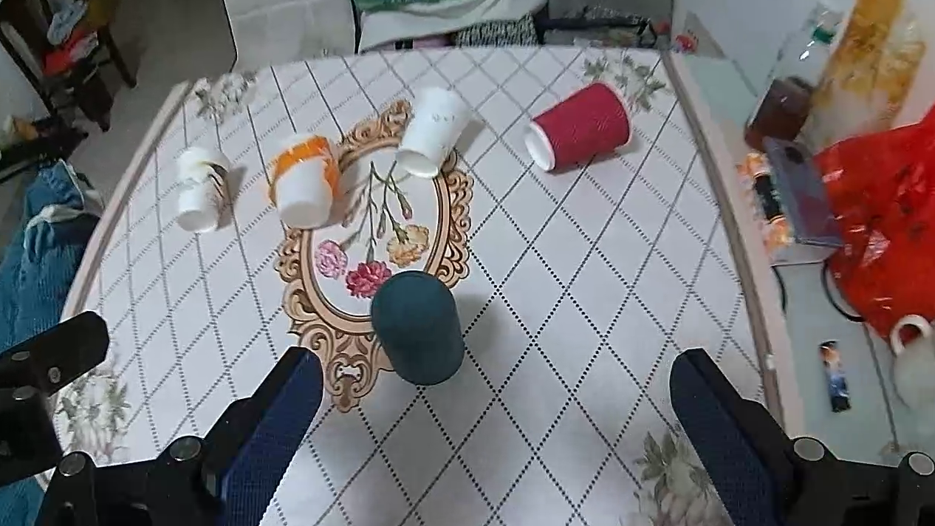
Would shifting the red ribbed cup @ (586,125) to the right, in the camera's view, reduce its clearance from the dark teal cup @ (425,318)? No.
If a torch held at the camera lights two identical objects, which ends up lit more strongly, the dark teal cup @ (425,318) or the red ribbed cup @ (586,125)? The dark teal cup.
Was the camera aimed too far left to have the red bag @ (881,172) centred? Yes.
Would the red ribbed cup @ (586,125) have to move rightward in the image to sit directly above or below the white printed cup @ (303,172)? No.
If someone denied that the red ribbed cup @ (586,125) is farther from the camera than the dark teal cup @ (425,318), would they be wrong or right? Wrong.
